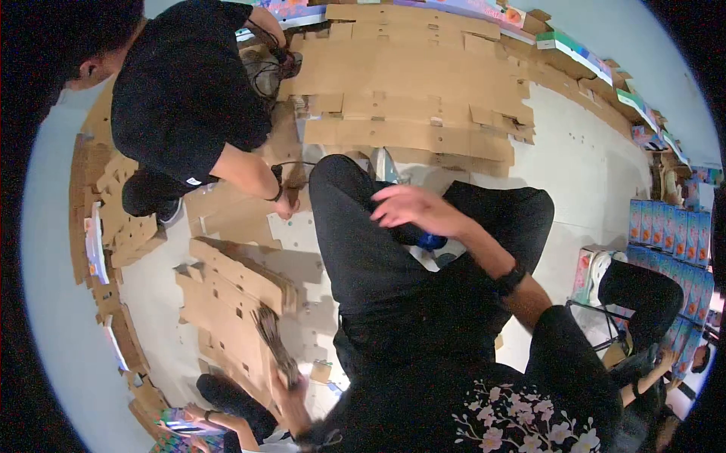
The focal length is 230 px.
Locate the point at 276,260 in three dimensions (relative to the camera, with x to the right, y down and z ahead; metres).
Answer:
(-0.365, 0.075, 0.798)

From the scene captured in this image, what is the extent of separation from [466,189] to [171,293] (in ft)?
4.804

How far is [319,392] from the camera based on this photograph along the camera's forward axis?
2.839 ft

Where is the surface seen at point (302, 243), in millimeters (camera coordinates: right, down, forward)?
(-261, 14, 801)

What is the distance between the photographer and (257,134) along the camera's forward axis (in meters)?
0.690

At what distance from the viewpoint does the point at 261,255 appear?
792 millimetres

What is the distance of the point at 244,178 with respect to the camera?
15.55 inches

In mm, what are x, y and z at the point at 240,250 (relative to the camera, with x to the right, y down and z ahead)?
(-522, 40, 786)

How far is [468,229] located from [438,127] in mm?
421

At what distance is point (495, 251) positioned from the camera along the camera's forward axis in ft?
1.117

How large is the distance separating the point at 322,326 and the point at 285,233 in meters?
0.382

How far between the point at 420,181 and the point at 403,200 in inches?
15.09

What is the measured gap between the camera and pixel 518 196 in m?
0.570

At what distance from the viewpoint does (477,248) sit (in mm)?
352

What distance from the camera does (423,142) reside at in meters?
0.644

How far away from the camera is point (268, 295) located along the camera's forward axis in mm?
589
